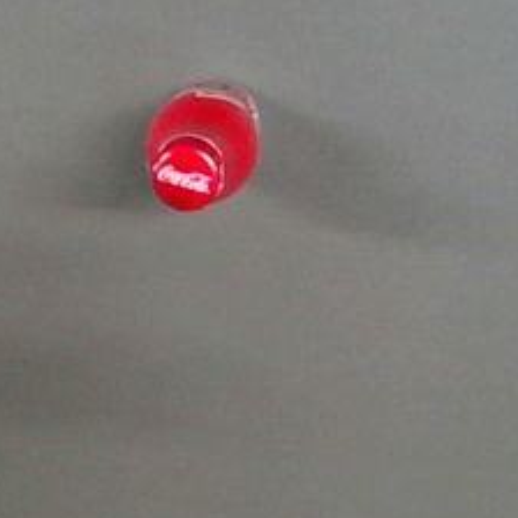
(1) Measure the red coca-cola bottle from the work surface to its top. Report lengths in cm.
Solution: 18.6
